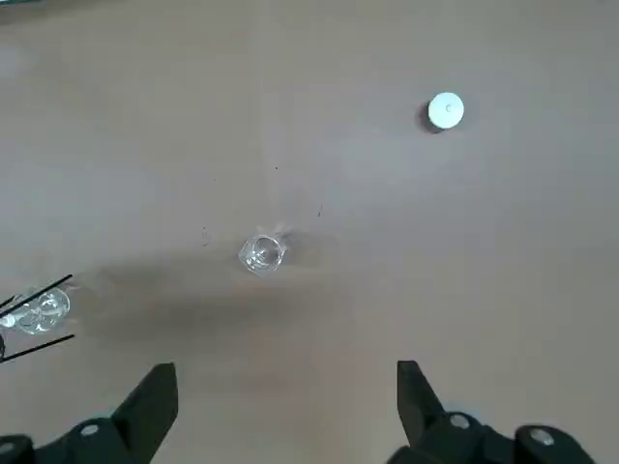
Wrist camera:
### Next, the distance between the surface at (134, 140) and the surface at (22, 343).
~41.3 centimetres.

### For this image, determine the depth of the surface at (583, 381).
~62.1 centimetres.

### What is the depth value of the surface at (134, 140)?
~61.0 centimetres.

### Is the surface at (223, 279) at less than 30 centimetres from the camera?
No.

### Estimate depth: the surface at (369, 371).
~63.5 centimetres.

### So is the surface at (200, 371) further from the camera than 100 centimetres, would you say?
No.

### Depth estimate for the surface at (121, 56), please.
~59.7 centimetres.

